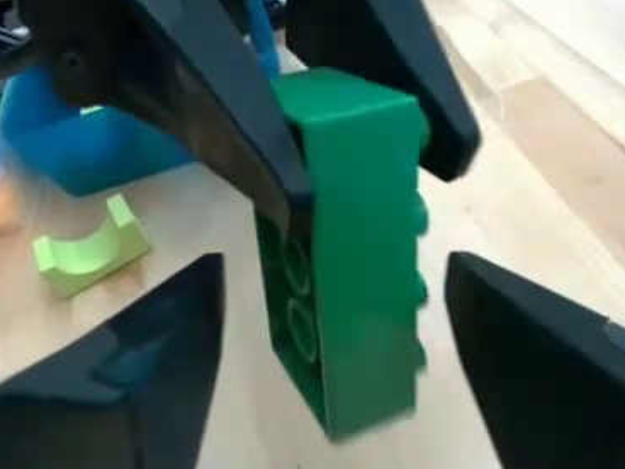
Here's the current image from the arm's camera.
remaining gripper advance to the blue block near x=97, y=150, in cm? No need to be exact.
25 cm
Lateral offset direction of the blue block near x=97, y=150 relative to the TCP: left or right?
left
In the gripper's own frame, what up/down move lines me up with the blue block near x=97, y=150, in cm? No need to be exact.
down: 4 cm
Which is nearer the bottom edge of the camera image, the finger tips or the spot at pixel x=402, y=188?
the finger tips
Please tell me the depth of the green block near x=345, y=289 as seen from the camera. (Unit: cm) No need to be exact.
9 cm
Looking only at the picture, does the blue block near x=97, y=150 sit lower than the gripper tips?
no
